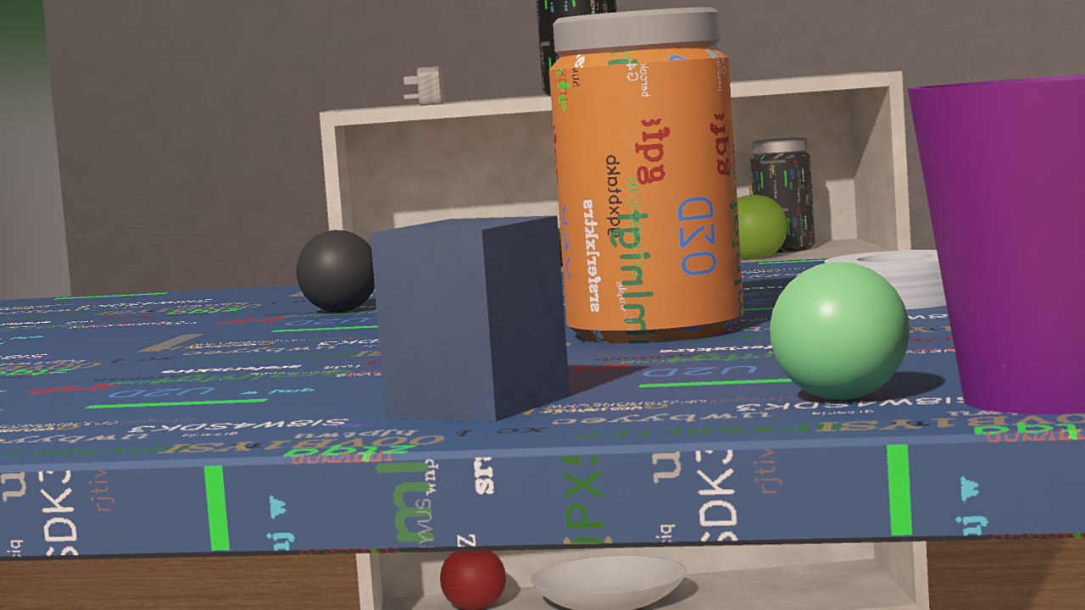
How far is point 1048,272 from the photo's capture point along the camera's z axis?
574mm

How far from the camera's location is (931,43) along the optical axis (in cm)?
383.7

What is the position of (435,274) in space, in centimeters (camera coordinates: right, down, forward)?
(-3.4, -0.9, 64.2)

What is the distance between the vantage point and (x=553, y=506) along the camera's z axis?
58.7cm

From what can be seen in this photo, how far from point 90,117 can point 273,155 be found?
774 mm

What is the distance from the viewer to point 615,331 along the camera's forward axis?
31.31 inches

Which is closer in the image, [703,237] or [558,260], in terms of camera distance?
[558,260]

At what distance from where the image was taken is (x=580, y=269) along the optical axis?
0.80m

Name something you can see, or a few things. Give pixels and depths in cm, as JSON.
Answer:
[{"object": "jar", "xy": [646, 175], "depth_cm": 78.4}, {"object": "block", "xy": [470, 318], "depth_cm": 63.8}]

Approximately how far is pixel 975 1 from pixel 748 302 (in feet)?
9.83

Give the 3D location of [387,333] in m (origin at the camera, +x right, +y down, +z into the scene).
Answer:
(-0.050, 0.009, 0.655)

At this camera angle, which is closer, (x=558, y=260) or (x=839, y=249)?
(x=558, y=260)

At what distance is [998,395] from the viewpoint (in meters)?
0.59

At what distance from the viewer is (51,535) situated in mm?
621

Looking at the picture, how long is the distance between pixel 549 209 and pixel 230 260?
306.8cm

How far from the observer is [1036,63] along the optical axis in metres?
3.70

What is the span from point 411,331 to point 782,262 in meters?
0.46

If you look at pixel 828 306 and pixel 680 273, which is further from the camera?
pixel 680 273
